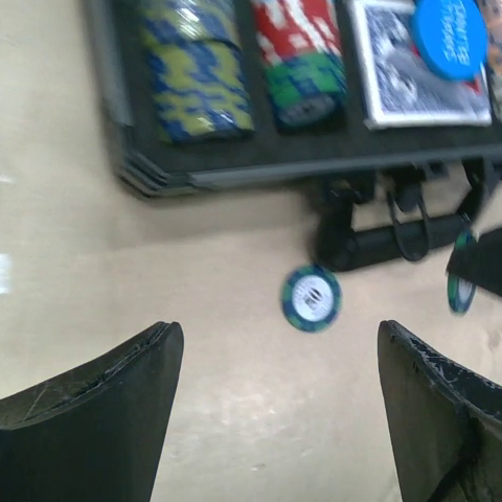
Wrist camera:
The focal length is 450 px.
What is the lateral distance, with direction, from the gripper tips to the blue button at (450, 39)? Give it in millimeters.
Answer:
right 84 mm
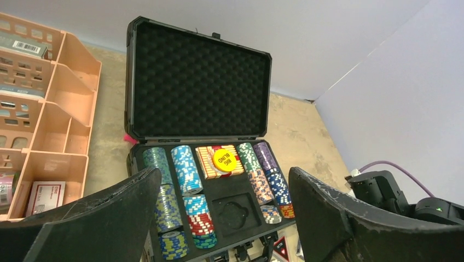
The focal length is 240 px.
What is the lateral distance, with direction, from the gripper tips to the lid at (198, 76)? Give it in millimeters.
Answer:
left 68 mm
